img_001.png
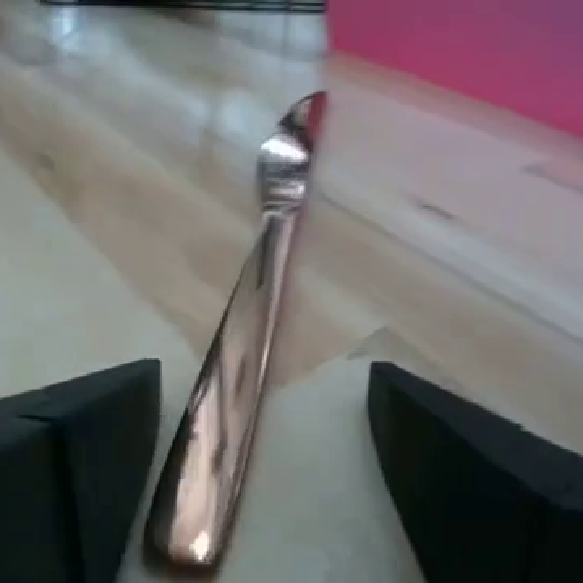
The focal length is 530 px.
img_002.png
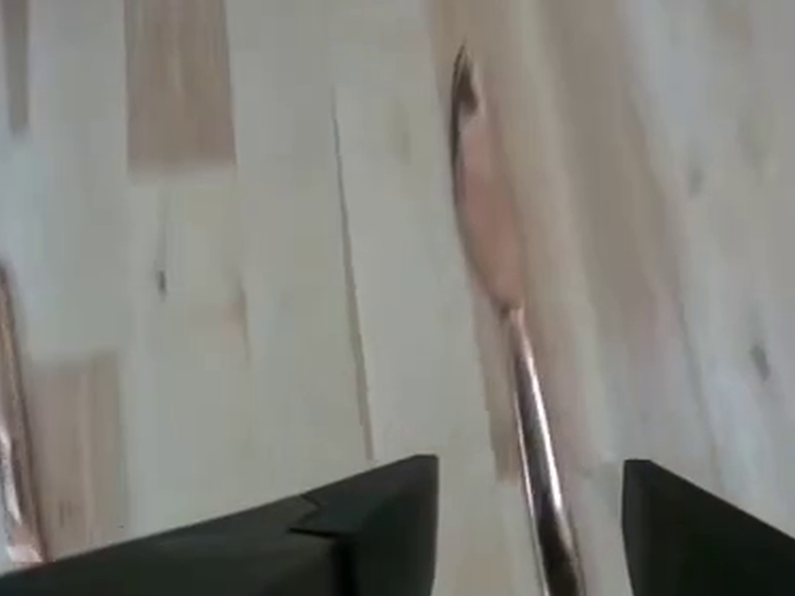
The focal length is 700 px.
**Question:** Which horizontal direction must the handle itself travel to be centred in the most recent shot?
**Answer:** left

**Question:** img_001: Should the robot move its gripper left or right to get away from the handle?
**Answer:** right

